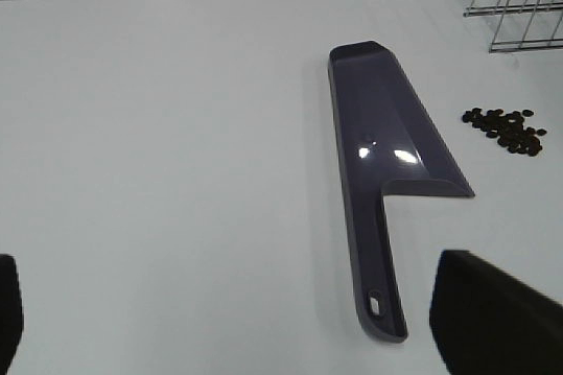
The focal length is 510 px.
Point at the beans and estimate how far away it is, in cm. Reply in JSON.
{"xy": [507, 129], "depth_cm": 50.9}
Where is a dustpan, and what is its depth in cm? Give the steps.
Location: (385, 133)
Edge pixels: (342, 197), (467, 182)
Size in pixels = √((467 − 342)² + (197 − 182)²) = 126 px
Physical size ≈ 11.4 cm
Depth = focal length × physical size / size in pixels = 510 × 11.4 / 126 = 46.1 cm
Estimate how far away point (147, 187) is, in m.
0.47
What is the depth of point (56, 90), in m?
0.55
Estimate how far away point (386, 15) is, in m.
0.63
